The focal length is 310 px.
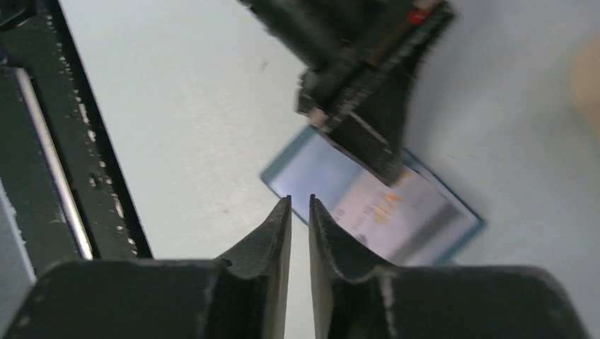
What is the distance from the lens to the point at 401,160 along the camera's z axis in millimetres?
222

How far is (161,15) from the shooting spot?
280mm

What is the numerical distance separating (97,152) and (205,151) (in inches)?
4.49

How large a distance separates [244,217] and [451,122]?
0.190 metres

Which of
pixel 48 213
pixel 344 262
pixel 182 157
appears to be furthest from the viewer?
pixel 48 213

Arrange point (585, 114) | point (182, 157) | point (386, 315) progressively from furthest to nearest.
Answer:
point (182, 157)
point (585, 114)
point (386, 315)

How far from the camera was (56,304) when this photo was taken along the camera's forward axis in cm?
3.1

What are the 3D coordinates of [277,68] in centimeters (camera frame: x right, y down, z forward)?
(-2.2, -8.7, 26.2)

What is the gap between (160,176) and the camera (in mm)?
288

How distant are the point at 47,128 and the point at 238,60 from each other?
212mm

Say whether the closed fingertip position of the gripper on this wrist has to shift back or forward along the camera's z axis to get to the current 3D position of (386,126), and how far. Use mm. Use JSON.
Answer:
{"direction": "forward", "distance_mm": 51}

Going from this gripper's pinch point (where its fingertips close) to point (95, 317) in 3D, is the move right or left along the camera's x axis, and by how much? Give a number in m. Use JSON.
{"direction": "left", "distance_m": 0.019}

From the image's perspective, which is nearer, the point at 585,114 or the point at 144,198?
the point at 585,114

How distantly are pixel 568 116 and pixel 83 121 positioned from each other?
0.421 meters

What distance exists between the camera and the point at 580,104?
213 mm

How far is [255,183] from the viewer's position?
0.271m

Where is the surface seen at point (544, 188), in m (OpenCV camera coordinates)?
(0.184, 0.015, 0.230)

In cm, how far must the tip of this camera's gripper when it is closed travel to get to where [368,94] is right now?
8.0

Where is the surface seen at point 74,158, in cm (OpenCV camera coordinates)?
(-22.7, -1.1, 30.1)

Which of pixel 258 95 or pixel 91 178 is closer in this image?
pixel 258 95

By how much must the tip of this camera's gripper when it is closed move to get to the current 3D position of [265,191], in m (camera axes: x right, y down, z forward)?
(-0.031, 0.002, 0.120)

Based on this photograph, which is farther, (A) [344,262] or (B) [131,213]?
(B) [131,213]

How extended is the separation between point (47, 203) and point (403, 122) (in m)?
0.348

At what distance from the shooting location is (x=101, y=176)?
29.7 centimetres

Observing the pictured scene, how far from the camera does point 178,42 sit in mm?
278

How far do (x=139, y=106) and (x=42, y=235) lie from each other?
16.8 centimetres

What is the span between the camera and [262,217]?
27.1cm
